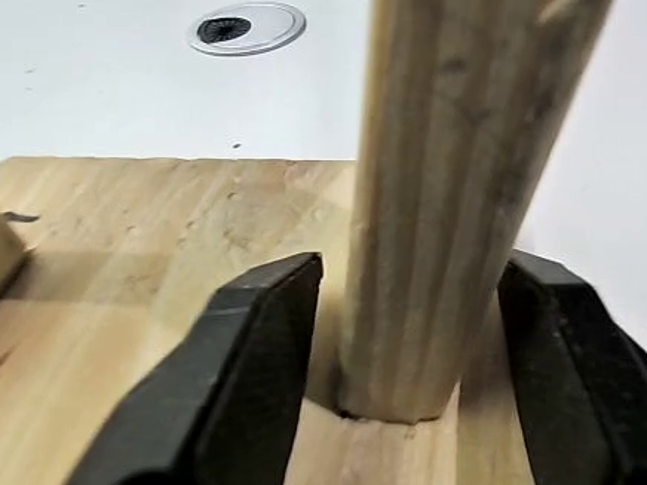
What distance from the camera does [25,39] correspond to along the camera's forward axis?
28.2cm

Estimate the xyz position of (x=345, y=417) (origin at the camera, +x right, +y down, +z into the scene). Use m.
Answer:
(0.005, 0.038, 0.097)

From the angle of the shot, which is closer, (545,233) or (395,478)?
(395,478)

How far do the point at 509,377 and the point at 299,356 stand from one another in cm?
4.6

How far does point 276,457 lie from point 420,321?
0.105 feet

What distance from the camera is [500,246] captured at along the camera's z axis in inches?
2.44

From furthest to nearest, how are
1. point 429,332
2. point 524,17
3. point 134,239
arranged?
point 134,239, point 429,332, point 524,17

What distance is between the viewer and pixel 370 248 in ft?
0.218

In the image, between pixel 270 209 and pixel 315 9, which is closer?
pixel 270 209

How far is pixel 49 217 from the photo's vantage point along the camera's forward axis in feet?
0.540

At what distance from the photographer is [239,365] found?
6.4cm

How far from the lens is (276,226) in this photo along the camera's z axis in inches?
5.61

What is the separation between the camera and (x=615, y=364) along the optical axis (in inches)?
2.18

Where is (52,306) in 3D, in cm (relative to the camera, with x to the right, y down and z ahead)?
(-7.3, 1.7, 13.7)

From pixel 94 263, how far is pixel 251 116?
0.086 meters

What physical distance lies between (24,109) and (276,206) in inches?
5.93

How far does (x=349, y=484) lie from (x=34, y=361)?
0.282ft

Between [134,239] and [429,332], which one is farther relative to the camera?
[134,239]

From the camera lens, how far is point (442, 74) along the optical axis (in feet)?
0.165

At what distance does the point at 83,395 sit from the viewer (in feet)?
0.380

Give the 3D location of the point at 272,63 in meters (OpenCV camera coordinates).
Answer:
(-0.024, -0.088, 0.227)

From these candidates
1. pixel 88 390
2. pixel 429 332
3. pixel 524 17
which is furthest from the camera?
pixel 88 390
